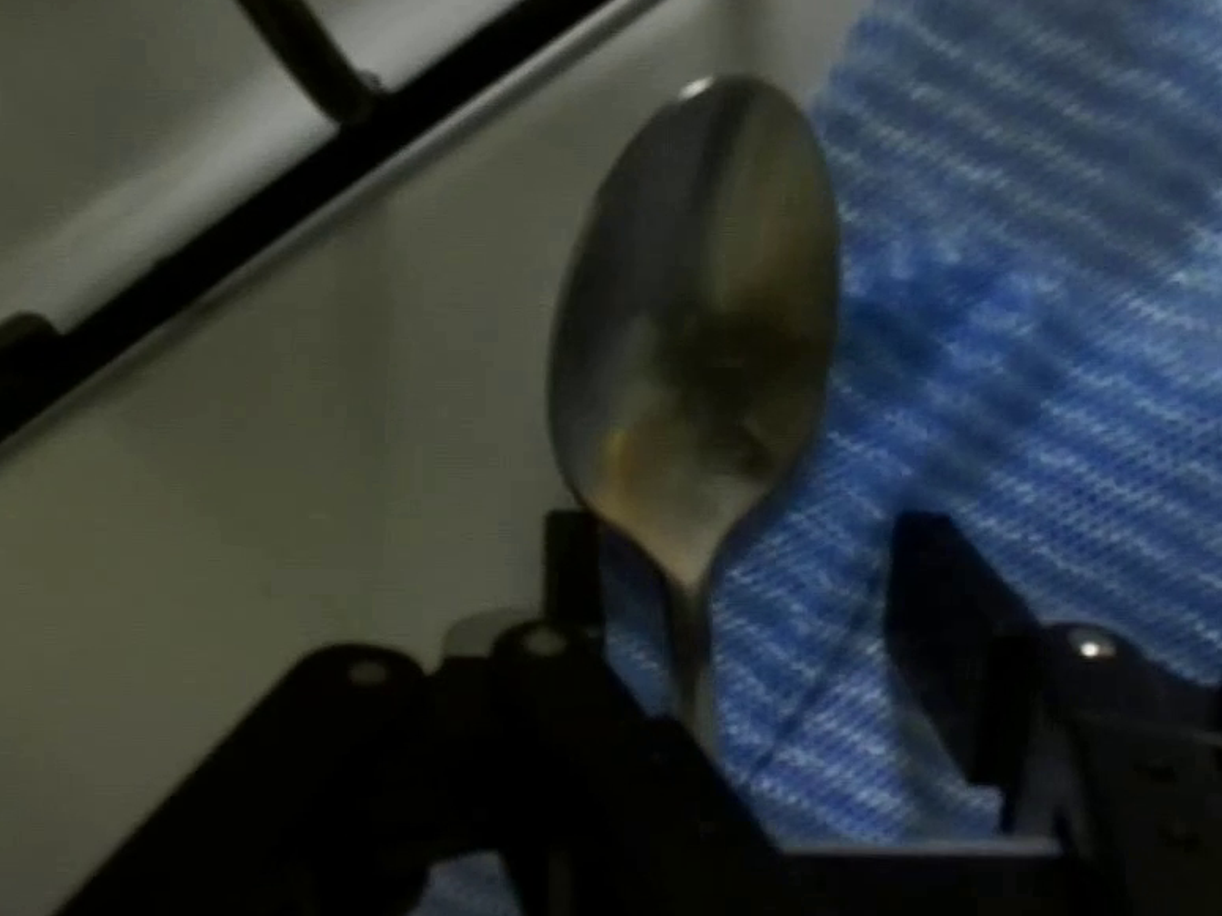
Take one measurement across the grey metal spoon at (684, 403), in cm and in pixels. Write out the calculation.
True size: about 3.6 cm
Endpoints: (552, 372), (815, 434)
Apparent size = sqrt((815 - 552)^2 + (434 - 372)^2) = 270 px
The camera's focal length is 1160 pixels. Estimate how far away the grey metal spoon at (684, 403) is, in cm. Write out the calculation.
Distance from the camera = focal length * true size / apparent size = 1160 * 3.6 / 270 = 15.5 cm
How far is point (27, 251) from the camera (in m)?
0.167
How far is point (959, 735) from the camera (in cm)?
14.4
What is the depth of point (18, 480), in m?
0.166
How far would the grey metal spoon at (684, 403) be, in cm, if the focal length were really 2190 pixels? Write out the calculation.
Distance from the camera = focal length * true size / apparent size = 2190 * 3.6 / 270 = 29.2 cm
